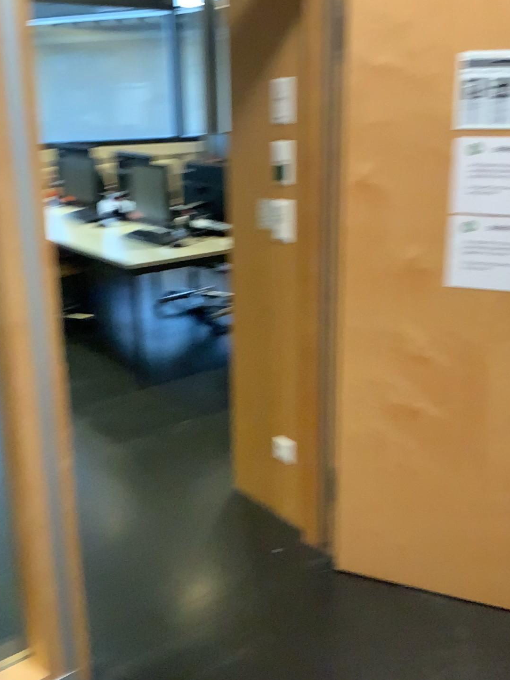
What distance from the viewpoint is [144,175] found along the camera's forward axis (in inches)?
176

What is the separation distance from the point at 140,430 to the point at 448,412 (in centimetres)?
185

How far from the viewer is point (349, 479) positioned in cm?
252

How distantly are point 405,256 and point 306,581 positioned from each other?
3.78 feet

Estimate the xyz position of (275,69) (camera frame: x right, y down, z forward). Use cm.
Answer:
(7, -88, 242)

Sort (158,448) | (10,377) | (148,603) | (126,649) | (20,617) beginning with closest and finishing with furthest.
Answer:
(10,377) → (20,617) → (126,649) → (148,603) → (158,448)

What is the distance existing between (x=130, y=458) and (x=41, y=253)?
1.81m

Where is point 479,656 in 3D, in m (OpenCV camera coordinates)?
(0.66, 0.92, 2.24)

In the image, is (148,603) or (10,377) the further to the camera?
(148,603)

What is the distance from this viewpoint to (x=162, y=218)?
455 centimetres

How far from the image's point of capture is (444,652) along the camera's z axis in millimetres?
2259

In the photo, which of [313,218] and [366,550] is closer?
[313,218]

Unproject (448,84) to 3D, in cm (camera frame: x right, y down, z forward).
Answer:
(53, -70, 203)

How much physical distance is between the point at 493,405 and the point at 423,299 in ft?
1.25

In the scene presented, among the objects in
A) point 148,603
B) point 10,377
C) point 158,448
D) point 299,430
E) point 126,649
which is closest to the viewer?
point 10,377

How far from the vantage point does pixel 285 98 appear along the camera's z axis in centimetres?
240

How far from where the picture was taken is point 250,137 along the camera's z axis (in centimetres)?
258

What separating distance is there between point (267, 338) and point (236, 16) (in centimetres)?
113

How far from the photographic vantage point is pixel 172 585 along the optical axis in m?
2.57

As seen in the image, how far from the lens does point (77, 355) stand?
4811mm

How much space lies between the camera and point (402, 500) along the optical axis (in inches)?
97.1

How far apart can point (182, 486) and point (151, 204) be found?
6.41 ft

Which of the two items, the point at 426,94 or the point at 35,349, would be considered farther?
the point at 426,94
